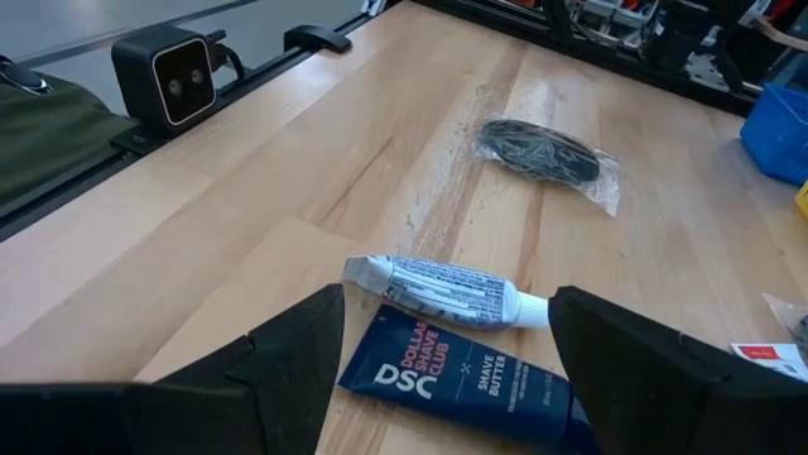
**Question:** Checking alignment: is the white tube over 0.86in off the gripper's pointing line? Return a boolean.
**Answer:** True

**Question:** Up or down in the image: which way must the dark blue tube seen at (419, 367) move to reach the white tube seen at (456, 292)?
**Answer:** Up

